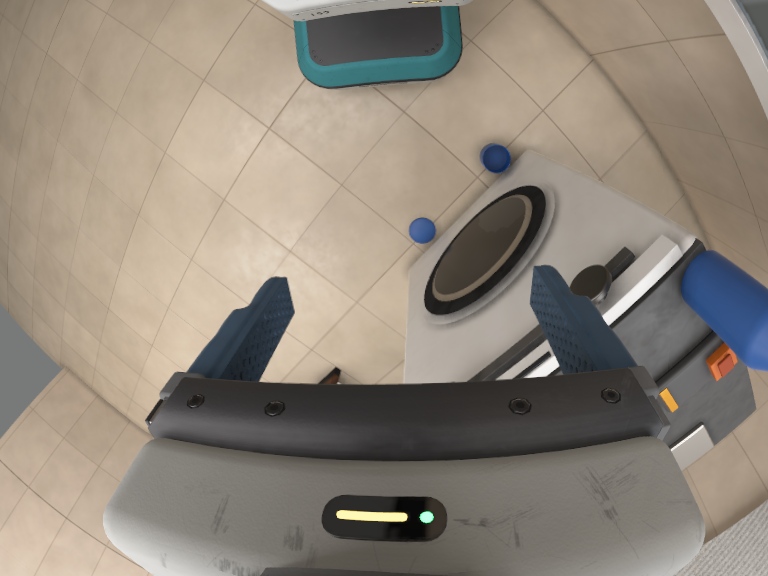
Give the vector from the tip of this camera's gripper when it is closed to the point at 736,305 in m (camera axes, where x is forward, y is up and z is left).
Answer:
(0.107, -0.018, -0.376)

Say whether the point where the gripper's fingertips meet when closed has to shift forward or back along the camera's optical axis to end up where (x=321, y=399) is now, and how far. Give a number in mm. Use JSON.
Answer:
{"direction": "back", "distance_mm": 89}

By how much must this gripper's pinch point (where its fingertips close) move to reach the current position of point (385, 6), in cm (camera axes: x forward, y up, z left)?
(27.0, 41.9, 0.9)

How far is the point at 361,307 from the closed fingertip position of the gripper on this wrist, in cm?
129.6

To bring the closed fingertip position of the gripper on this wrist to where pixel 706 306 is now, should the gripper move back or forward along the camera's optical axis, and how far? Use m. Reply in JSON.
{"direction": "forward", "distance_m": 0.158}

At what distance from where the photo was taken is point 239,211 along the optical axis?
130.0cm

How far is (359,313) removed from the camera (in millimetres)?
1468

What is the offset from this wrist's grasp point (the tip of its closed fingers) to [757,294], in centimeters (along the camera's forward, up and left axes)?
(8.6, -0.6, -39.4)

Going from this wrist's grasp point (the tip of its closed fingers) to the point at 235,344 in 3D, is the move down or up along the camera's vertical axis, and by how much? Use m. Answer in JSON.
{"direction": "down", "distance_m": 0.019}

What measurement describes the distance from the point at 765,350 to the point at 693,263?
0.160 meters

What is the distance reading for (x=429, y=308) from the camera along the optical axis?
0.913 m

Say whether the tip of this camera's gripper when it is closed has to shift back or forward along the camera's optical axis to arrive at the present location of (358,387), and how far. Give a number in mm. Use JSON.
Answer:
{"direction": "back", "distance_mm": 87}

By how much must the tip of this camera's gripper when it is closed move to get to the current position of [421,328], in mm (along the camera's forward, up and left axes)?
(753, -101, -83)

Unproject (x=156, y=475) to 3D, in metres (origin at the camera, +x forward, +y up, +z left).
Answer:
(0.054, -0.036, 0.044)

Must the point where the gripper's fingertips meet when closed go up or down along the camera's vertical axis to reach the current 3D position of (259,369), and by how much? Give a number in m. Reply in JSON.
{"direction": "down", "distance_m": 0.030}

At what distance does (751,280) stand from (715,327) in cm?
7.3

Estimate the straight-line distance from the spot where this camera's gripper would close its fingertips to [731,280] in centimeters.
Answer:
41.1

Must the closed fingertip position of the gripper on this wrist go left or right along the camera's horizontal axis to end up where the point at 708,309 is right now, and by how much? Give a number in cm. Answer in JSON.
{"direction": "right", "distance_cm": 37.8}

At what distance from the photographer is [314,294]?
144.3 centimetres

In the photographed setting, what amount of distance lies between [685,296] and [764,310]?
0.138m
